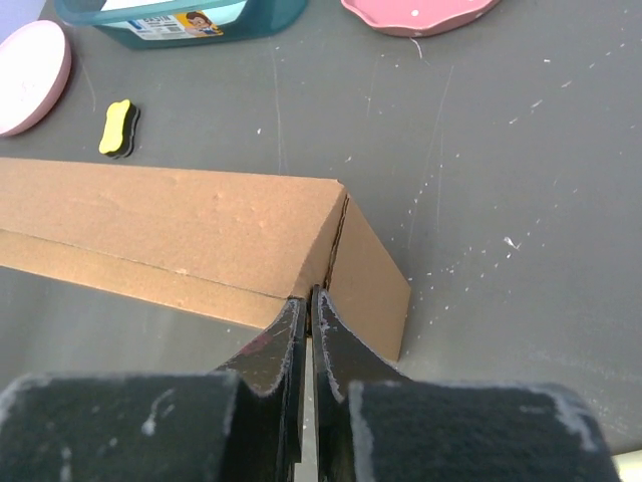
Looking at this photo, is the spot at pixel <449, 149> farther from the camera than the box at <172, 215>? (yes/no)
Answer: yes
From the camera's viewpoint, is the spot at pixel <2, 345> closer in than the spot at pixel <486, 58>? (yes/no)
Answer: no
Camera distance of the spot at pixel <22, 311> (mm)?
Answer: 483
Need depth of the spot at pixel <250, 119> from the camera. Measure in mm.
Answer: 433
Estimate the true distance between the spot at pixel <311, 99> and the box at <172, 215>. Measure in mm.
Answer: 272
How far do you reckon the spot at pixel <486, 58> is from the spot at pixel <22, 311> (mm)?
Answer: 592
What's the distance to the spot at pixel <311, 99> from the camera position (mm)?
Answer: 410
